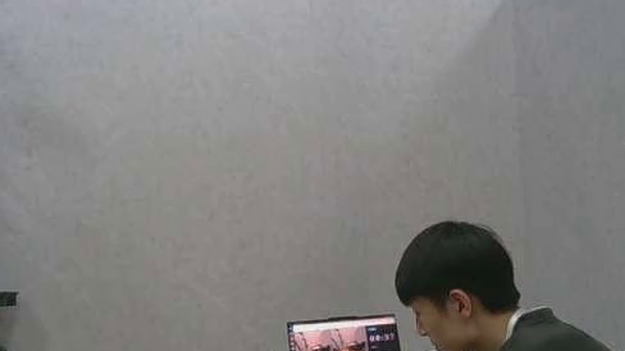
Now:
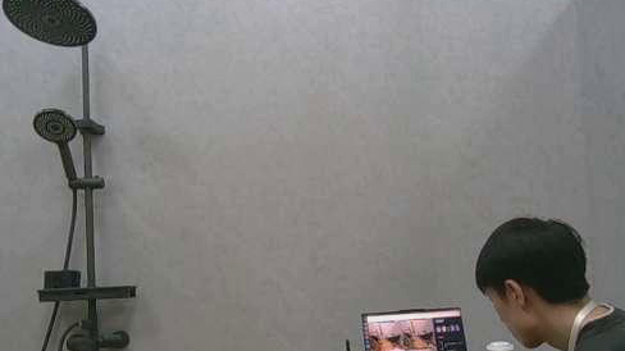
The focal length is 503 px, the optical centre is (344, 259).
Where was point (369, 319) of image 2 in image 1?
[296, 328]
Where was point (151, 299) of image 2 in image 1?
[37, 307]
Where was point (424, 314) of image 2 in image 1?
[356, 322]
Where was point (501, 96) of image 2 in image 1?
[437, 90]
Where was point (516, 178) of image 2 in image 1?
[453, 177]
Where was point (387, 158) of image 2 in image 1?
[316, 150]
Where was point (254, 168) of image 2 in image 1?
[164, 156]
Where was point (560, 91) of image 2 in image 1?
[496, 88]
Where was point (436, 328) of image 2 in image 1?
[369, 337]
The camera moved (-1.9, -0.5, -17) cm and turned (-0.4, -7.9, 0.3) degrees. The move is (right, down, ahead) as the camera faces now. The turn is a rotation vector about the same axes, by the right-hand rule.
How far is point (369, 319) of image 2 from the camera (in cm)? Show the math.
In image 1: (296, 328)
Lens distortion: small
With the camera's turn undone = (296, 328) rotated by (0.4, 7.9, -0.3) degrees = (366, 324)
Shift in y = 324 − 319 = 5 px, too small to triangulate
Estimated depth ≈ 162.1 cm
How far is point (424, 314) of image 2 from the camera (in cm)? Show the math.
In image 1: (356, 322)
Lens distortion: small
With the camera's turn undone = (356, 322) rotated by (0.4, 7.9, -0.3) degrees = (426, 319)
Shift in y = 319 − 314 = 5 px, too small to triangulate
Estimated depth ≈ 166.0 cm
